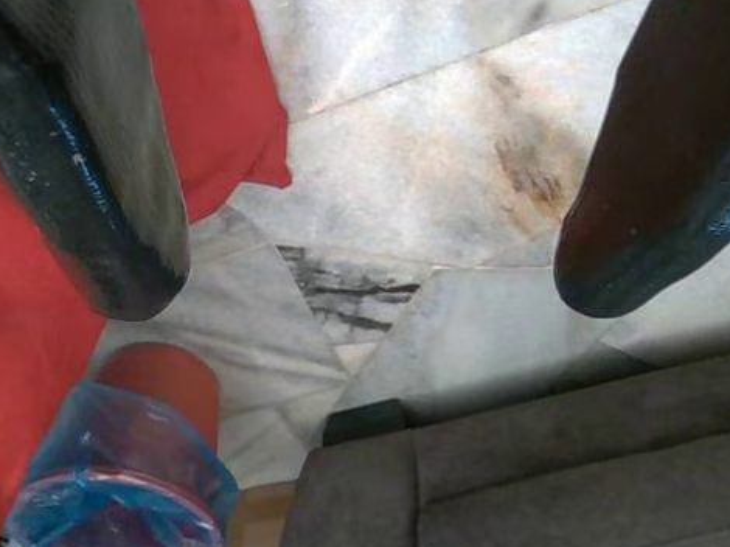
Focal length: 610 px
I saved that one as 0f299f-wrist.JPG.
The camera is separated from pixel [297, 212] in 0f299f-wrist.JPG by 0.773 m.
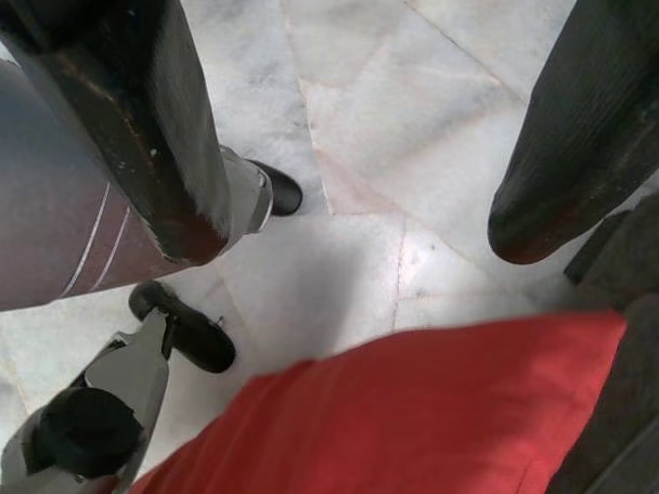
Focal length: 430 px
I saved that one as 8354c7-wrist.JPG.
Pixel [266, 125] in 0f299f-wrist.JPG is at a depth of 0.667 m.
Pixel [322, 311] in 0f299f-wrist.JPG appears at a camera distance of 0.869 m.
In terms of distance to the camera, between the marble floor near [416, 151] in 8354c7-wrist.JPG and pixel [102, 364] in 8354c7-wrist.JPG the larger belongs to the marble floor near [416, 151] in 8354c7-wrist.JPG.
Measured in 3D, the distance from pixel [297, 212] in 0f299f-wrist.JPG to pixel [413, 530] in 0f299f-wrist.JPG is 0.428 m.
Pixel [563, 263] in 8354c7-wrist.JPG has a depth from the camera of 0.684 m.
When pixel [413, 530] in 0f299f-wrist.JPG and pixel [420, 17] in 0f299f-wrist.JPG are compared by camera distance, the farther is pixel [413, 530] in 0f299f-wrist.JPG.
